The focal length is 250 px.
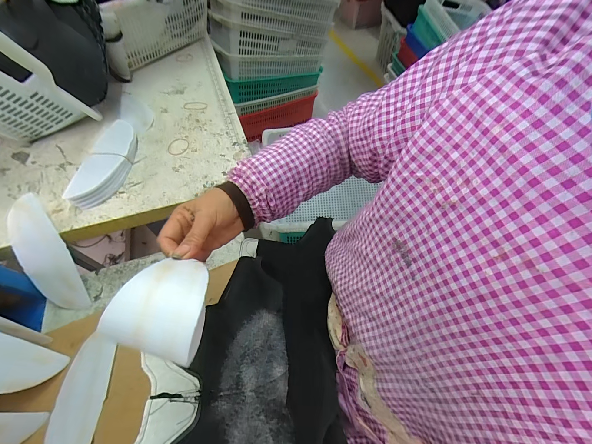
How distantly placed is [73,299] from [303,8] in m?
1.414

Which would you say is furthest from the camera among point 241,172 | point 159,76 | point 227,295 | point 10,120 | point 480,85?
point 159,76

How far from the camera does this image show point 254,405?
0.322 metres

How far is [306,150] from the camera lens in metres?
0.341

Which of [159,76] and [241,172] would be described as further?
[159,76]

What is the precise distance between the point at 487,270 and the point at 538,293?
0.028 metres

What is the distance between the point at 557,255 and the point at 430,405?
0.178 meters

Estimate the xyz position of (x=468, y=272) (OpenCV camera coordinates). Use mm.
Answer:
(122, 36, 178)

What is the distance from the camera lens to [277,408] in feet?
1.102

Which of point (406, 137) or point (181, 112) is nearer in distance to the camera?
point (406, 137)

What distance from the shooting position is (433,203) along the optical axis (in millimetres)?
203

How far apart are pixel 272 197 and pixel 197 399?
0.862 ft

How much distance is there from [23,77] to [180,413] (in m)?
0.622

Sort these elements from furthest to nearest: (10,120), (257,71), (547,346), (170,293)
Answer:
1. (257,71)
2. (10,120)
3. (170,293)
4. (547,346)

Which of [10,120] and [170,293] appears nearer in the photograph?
[170,293]

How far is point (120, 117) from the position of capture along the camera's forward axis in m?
0.619

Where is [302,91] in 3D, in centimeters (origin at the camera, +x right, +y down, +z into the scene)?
(4.1, -78.9, 152.4)

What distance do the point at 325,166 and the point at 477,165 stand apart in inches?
8.15

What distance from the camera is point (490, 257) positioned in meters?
0.165

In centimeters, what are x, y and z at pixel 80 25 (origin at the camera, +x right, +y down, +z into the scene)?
(-47.7, -43.5, 55.6)

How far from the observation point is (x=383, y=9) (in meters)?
1.953

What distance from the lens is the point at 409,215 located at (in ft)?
0.740

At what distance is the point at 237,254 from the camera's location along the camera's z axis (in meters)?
0.503
